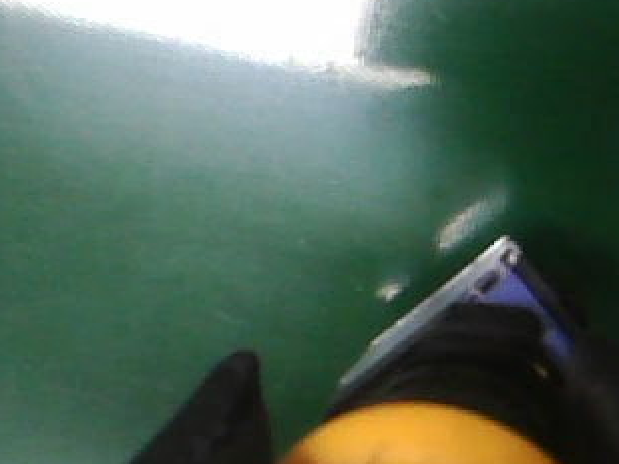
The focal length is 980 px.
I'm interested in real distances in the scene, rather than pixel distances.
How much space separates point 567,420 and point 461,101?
0.076m

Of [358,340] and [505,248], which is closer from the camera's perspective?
[505,248]

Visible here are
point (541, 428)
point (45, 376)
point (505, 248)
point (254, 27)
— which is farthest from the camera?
point (45, 376)

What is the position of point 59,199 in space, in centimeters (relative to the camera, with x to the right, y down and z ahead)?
(-4.6, -0.6, 18.8)

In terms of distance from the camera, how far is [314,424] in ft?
0.617

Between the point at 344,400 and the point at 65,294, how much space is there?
0.310 feet

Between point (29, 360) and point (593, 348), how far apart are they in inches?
4.71

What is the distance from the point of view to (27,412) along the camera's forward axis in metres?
0.196

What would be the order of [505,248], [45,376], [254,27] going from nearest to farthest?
[505,248], [254,27], [45,376]

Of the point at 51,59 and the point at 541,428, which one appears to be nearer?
the point at 541,428

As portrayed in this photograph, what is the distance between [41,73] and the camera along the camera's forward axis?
0.183 m

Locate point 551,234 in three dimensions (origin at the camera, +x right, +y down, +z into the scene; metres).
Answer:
(0.043, 0.001, 0.173)

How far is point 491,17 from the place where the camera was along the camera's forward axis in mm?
168

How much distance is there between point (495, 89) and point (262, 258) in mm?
53

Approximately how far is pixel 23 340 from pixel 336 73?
78 millimetres

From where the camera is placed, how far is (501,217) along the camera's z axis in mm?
174

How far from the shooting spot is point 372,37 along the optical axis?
172mm

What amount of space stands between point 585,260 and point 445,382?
0.081 metres

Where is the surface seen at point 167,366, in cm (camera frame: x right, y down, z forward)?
(-2.6, 2.5, 19.1)

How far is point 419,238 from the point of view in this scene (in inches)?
6.99

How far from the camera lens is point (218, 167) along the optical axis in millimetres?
181

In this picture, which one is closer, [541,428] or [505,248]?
[541,428]

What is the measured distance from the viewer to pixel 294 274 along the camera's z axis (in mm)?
183
